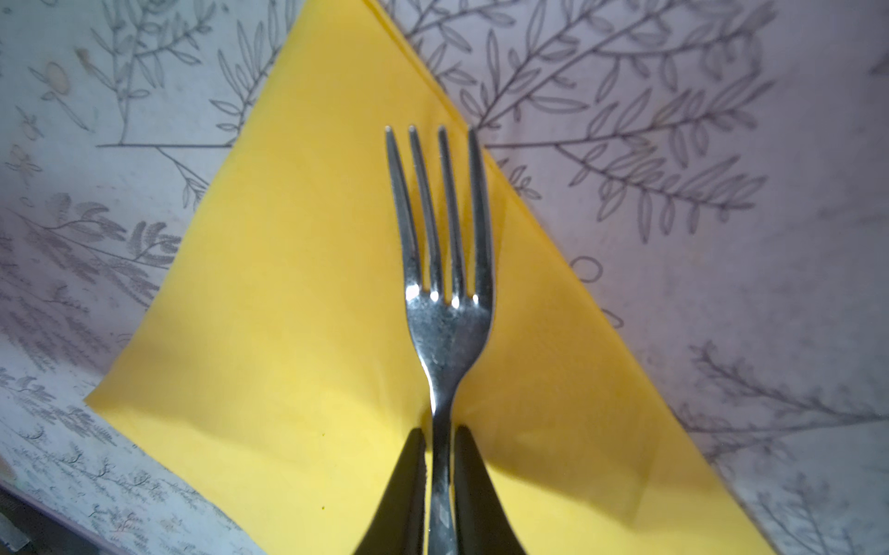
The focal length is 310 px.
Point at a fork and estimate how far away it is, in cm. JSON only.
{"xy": [449, 324], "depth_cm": 7.8}
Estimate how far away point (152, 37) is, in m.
0.079
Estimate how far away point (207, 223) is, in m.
0.094
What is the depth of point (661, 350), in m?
0.070
